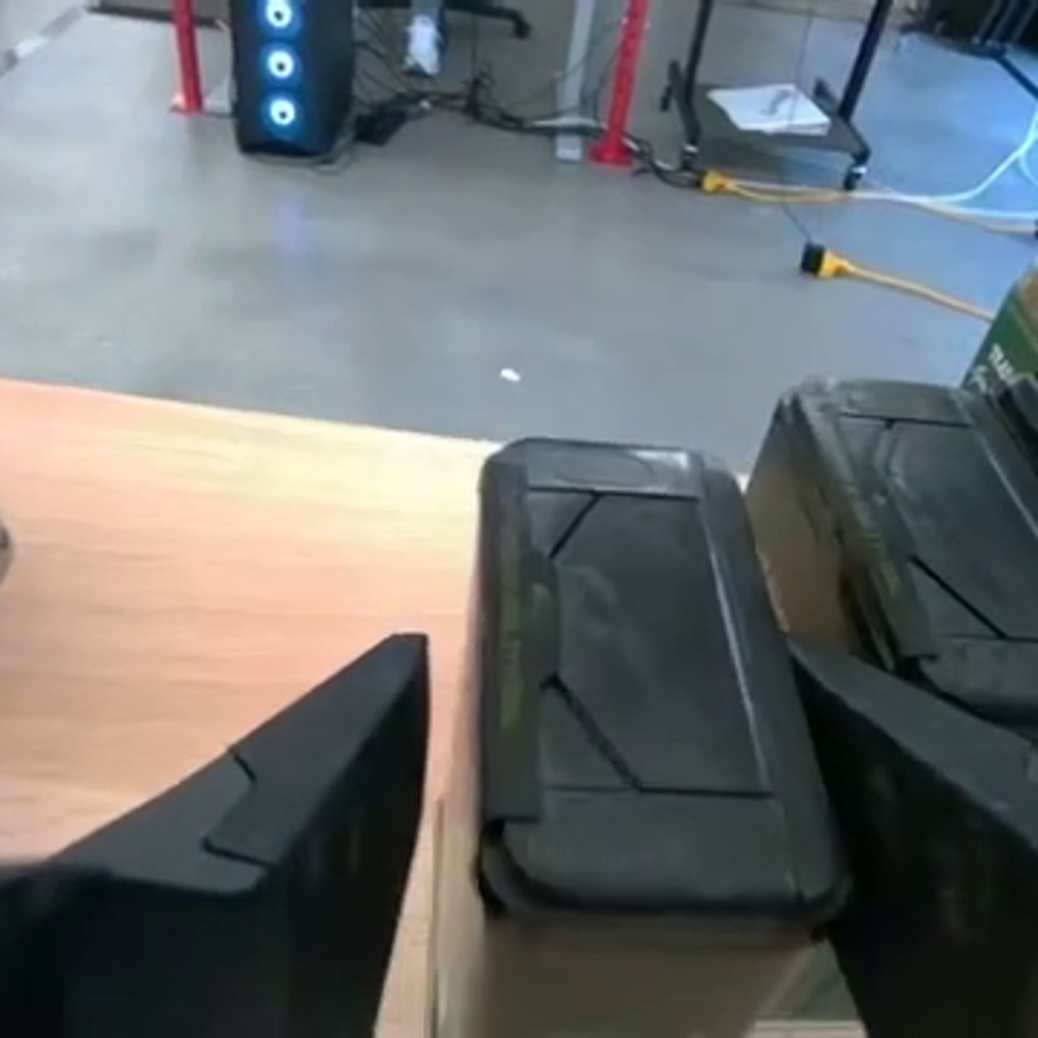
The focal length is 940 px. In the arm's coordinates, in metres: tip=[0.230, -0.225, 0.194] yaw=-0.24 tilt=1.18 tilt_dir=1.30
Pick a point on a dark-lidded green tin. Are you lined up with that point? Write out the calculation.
Dark-lidded green tin: pixel (638, 650)
Where the gripper would land if lowered vertically: (609, 674)
Gap right in the picture ≈ -0.001 m
Gap up in the picture ≈ -0.012 m (as if seen from straight overhead; perspective puts the point's pixel above the landing spot)
Picture right, in the arm's axes = (cos(yaw), sin(yaw)) = (cos(-0.24), sin(-0.24)) = (0.971, -0.238)
Picture up, in the arm's axes = (-sin(yaw), cos(yaw)) = (0.238, 0.971)
Move = gap right · picture right + gap up · picture up = -0.001 · (0.971, -0.238) + (-0.012) · (0.238, 0.971) = (-0.004, -0.011) m
Target = tip + move = (0.230, -0.225) + (-0.004, -0.011) = (0.226, -0.236) m
Distance to move = √((-0.004)² + (-0.011)²) = 0.012 m
Lined up (within 0.02 m)? 0.012 < 0.02, so yes
